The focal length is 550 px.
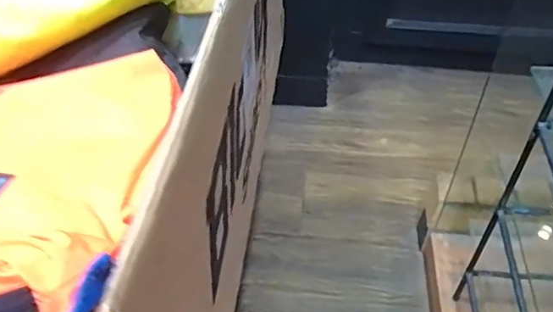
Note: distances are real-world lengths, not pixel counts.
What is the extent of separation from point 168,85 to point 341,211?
91.3 cm

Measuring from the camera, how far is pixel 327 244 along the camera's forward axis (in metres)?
1.167

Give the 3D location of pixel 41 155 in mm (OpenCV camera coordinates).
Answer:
(-125, 0, 289)

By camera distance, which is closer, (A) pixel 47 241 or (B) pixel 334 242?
(A) pixel 47 241

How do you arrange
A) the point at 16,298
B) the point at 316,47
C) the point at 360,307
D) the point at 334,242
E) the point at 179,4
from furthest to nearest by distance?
the point at 316,47 > the point at 334,242 > the point at 360,307 > the point at 179,4 > the point at 16,298

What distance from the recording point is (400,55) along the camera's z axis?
147.5cm

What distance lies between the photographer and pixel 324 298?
3.534 ft

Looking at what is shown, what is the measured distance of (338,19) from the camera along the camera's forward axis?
1.406 metres

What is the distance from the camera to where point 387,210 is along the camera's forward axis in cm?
124.2

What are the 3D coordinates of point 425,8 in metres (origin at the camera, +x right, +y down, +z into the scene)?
(0.383, -0.377, 1.391)

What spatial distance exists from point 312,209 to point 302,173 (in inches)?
3.91

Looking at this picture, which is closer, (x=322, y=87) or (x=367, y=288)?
(x=367, y=288)

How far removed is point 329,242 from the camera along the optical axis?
116.8 centimetres

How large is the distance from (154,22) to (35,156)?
0.591 ft

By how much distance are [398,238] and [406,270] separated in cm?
8.6

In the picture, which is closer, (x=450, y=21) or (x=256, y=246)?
(x=256, y=246)

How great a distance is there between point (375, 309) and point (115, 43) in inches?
32.12

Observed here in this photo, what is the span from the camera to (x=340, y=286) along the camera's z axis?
1101 mm

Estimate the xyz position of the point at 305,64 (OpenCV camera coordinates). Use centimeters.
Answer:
(7.0, -22.2, 131.3)

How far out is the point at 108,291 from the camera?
241 mm

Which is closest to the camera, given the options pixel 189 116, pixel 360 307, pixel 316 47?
pixel 189 116

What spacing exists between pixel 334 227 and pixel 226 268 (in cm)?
70.2

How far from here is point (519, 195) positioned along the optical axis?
40.84 inches
